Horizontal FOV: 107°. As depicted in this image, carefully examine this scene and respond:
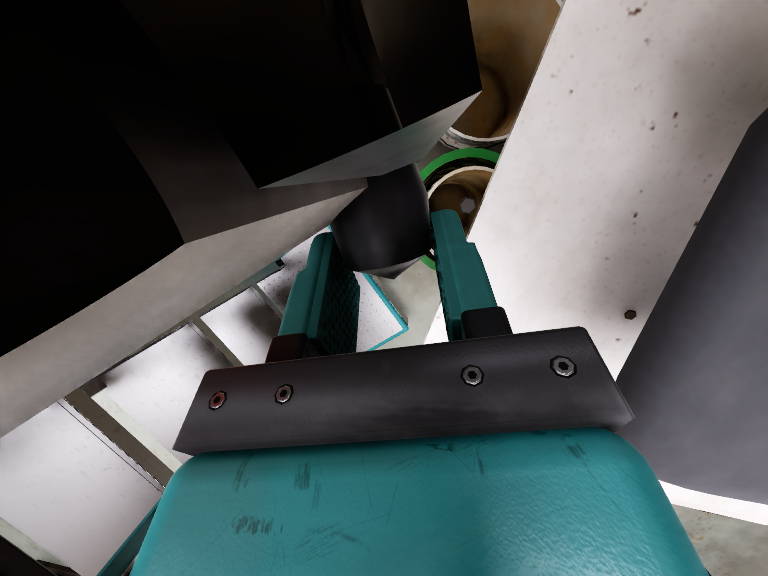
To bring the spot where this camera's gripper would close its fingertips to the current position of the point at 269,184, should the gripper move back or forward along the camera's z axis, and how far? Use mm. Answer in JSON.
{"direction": "back", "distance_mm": 113}

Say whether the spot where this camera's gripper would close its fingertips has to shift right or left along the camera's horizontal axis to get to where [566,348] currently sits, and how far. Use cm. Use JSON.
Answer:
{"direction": "right", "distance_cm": 3.5}

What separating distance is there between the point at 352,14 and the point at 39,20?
0.357 meters

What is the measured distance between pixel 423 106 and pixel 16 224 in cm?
7.5

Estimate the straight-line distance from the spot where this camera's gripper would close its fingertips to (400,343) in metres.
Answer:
1.267

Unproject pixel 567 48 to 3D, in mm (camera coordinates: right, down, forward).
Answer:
(212, -277, 332)

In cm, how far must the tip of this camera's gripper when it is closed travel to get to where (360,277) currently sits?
100.3

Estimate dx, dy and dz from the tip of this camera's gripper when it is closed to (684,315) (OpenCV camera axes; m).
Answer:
(0.232, 0.037, 0.094)

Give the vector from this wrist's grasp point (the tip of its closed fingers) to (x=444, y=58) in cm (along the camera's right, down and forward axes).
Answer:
(0.2, -0.3, -10.8)

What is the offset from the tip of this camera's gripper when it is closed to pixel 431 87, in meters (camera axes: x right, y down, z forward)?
(0.002, -0.008, -0.098)

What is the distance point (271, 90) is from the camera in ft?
0.081

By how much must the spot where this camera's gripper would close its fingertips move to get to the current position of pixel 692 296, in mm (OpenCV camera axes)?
(234, 22, 90)

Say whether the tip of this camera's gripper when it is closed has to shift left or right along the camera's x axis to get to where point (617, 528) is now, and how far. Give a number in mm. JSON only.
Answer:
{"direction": "right", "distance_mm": 30}

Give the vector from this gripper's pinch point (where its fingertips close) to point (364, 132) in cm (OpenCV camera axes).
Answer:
(-0.9, -3.0, -4.8)

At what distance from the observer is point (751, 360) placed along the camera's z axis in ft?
0.684

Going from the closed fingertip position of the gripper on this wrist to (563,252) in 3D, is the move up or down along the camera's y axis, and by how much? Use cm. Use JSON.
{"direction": "up", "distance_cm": 3.5}

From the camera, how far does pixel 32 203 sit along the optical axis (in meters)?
0.056

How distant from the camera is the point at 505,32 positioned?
0.779 metres

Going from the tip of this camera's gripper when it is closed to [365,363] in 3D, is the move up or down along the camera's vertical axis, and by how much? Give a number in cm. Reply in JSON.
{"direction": "down", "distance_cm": 3.3}

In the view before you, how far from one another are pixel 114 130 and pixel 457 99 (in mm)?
103
